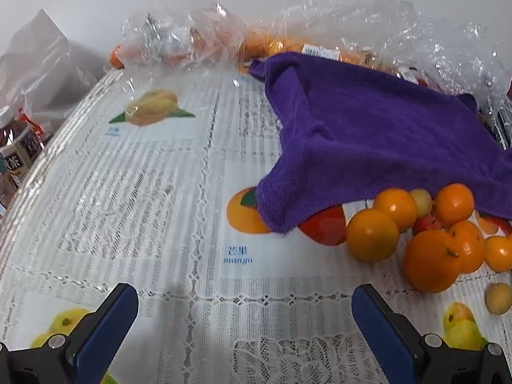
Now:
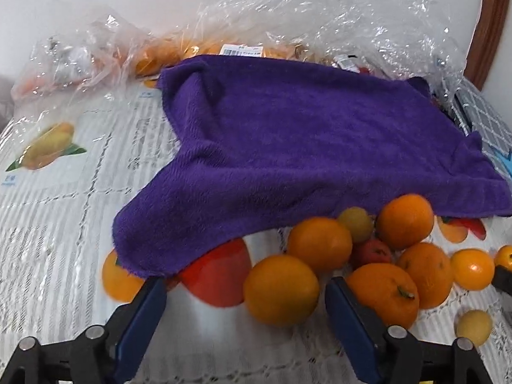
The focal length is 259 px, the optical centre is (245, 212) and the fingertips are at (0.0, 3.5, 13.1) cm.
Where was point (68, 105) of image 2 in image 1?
[167, 76]
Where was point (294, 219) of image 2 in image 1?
[375, 191]
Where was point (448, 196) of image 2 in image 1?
[484, 195]
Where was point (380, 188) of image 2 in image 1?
[437, 176]
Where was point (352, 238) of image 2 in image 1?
[417, 211]
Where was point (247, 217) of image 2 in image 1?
[345, 188]
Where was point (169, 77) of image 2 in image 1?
[272, 66]
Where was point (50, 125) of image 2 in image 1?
[151, 90]
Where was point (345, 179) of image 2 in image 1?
[413, 164]
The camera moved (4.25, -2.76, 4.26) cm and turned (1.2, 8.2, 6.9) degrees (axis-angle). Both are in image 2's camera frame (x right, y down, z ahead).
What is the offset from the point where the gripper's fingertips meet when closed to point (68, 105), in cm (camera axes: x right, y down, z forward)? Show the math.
In image 1: (167, 76)
Lens distortion: too large to triangulate
Estimated depth ≈ 21.7 cm
Right of the camera ≈ -19.4 cm
Down from the camera ≈ -11.8 cm
Offset = (right, down, depth) - fingertips = (-19.4, -11.8, 21.7) - (0.0, 3.5, 13.1) = (-19.4, -15.3, 8.6) cm
Between the fingers? no
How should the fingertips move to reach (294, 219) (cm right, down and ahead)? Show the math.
In image 1: (375, 191)
Lens distortion: too large to triangulate
Estimated depth ≈ 15.1 cm
Right of the camera = (x - centre x) · depth / focal length = (294 - 245) · 15.1 / 259 = 2.9 cm
Down from the camera = (y - centre y) · depth / focal length = (219 - 212) · 15.1 / 259 = 0.4 cm
Offset = (right, down, depth) - fingertips = (2.9, 0.4, 15.1) - (0.0, 3.5, 13.1) = (2.9, -3.1, 2.0) cm
Between the fingers? no
